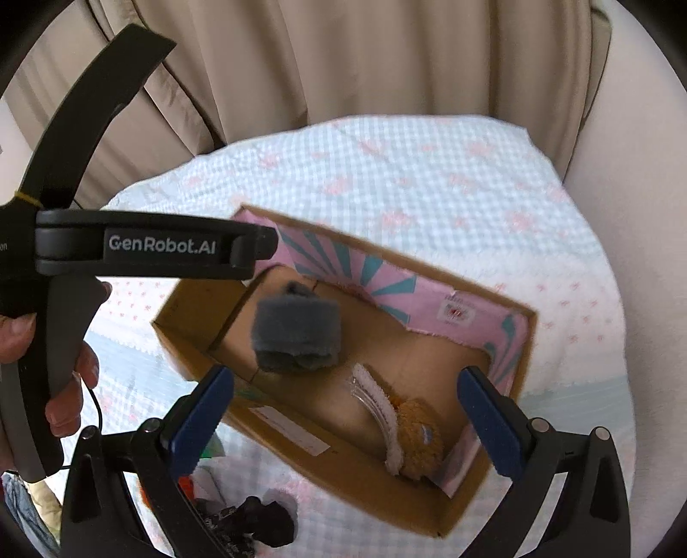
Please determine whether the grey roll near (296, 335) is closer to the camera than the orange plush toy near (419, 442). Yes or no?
no
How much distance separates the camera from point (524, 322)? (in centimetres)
Roughly 15.4 cm from the viewpoint.
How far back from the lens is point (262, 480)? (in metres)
Approximately 0.217 m.
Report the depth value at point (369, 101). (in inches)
I'd say 20.4 in.
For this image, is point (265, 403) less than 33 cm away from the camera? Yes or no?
yes
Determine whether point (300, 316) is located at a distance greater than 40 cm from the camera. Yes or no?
no
